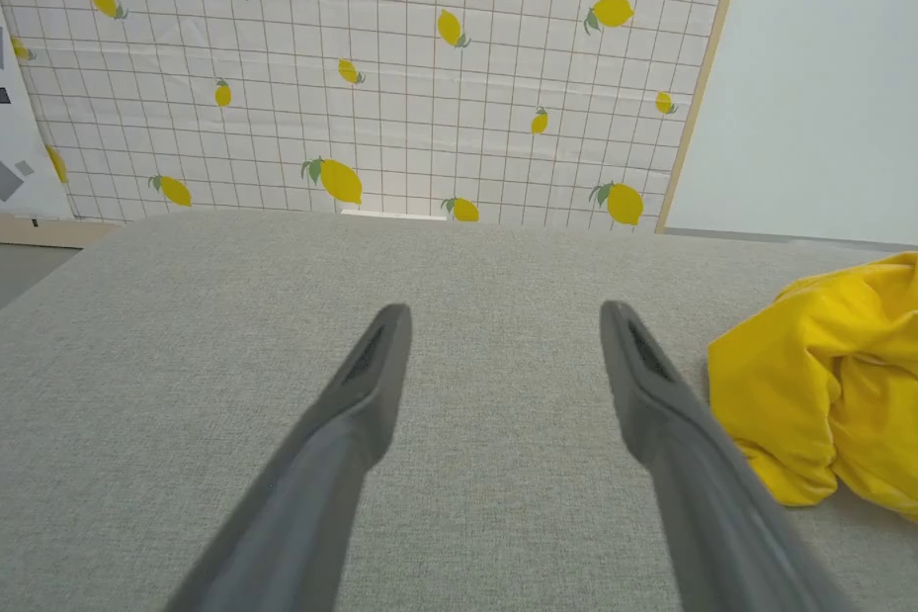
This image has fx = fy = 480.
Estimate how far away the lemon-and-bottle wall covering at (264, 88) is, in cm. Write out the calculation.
Physical size: about 122.7 cm
Opposite edges: (29, 88), (695, 88)
Size in pixels = 695 - 29 = 666 px
Distance from the camera = focal length * physical size / size in pixels = 480 * 122.7 / 666 = 88.4 cm
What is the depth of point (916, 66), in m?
1.032
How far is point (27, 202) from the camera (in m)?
0.959
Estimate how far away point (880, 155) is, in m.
1.140
